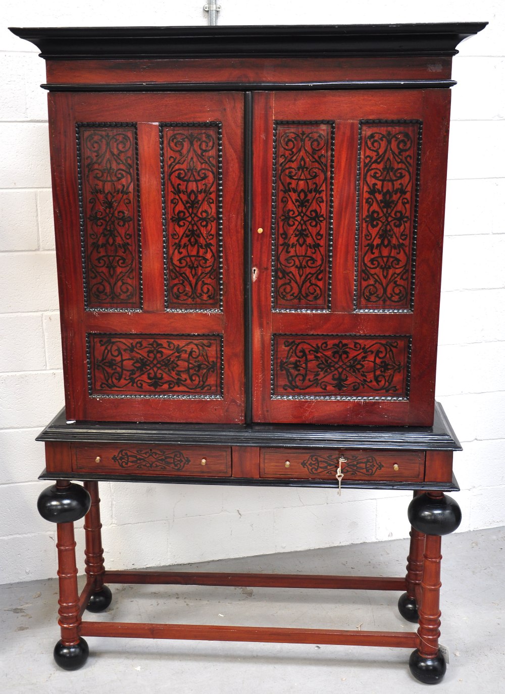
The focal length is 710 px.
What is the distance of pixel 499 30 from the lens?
3074 mm

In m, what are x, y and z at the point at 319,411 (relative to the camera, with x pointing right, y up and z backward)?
(0.23, -0.22, -2.38)

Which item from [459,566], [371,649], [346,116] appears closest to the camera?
[346,116]

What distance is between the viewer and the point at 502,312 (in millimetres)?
3307

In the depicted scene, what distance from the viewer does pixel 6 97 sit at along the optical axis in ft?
9.27

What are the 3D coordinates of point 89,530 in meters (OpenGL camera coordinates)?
(-0.67, -0.75, -2.88)

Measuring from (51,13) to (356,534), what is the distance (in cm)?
268

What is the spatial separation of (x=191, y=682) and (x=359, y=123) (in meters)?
2.01

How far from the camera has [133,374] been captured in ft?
7.88

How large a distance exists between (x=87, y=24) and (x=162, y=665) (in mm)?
2505

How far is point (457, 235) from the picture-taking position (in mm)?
3189

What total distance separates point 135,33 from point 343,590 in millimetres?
2362

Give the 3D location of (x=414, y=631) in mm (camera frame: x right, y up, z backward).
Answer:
(642, -1131, -2805)

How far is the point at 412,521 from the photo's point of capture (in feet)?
7.85

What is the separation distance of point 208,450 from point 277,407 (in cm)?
28

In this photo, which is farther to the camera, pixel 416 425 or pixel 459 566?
pixel 459 566

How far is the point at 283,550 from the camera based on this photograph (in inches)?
136

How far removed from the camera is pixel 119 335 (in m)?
2.38

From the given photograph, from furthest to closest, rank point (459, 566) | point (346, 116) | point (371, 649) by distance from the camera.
1. point (459, 566)
2. point (371, 649)
3. point (346, 116)

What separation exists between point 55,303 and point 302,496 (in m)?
1.46

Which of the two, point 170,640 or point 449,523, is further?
point 170,640

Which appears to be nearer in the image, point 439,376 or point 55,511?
point 55,511

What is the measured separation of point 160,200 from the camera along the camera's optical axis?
2.28 meters
